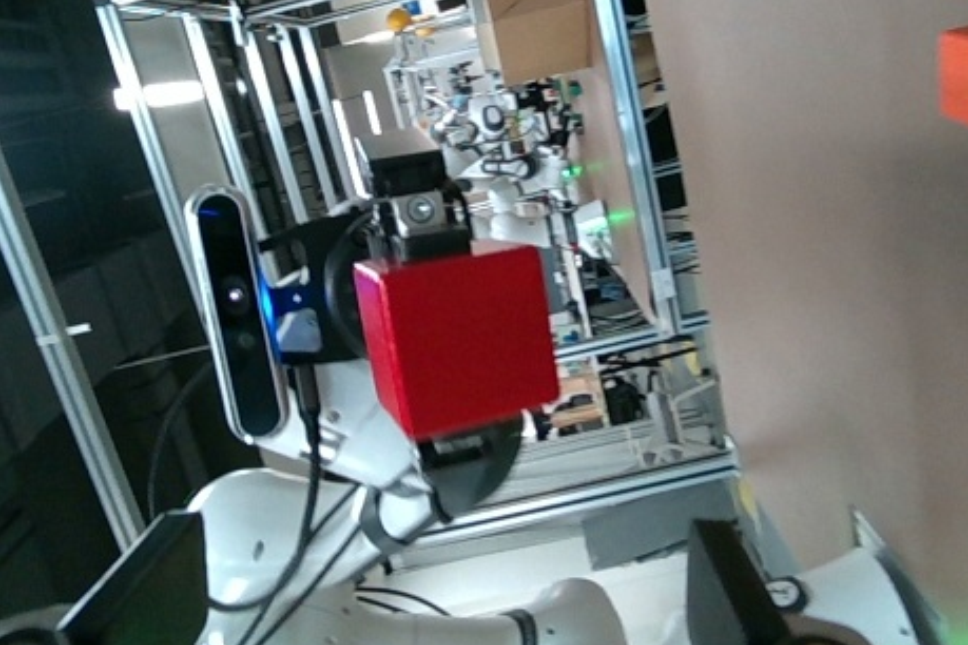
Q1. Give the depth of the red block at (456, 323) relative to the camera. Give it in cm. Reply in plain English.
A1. The range from the camera to the red block at (456, 323) is 27.7 cm.

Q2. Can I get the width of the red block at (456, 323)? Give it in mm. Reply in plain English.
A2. In reality, the red block at (456, 323) is 63 mm wide.

